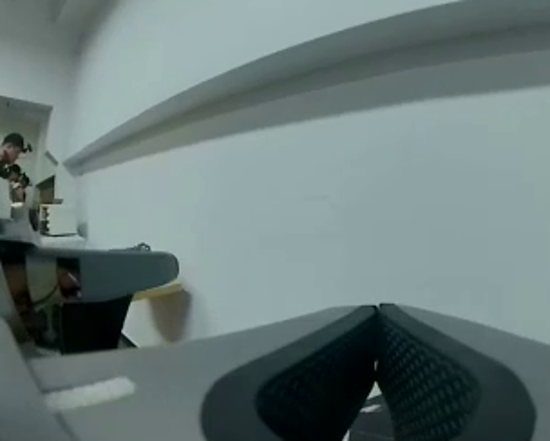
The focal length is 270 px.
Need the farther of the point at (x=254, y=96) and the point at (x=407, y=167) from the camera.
point at (x=254, y=96)

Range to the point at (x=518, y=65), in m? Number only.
0.378

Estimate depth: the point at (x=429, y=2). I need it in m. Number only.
0.377

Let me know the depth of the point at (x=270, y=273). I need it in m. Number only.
0.948

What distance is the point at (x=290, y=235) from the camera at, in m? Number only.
0.876

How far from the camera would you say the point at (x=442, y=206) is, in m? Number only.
0.550

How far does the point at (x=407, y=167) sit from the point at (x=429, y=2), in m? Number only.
0.386

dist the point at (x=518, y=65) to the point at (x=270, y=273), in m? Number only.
0.940

